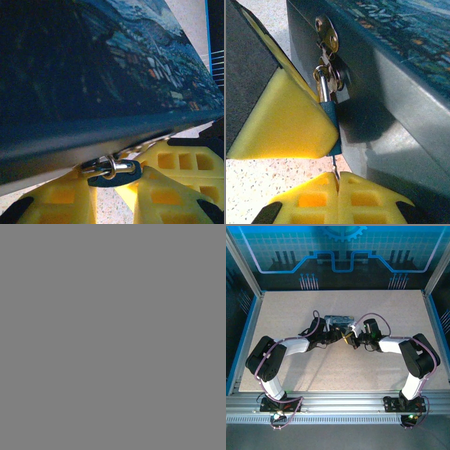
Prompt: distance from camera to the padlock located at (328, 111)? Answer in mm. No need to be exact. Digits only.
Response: 83

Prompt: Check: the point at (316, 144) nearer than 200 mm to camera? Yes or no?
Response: yes

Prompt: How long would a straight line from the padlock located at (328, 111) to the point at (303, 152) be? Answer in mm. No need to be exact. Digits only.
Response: 22

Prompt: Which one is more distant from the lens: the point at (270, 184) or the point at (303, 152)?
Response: point at (270, 184)

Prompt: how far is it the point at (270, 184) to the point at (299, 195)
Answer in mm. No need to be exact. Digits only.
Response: 121

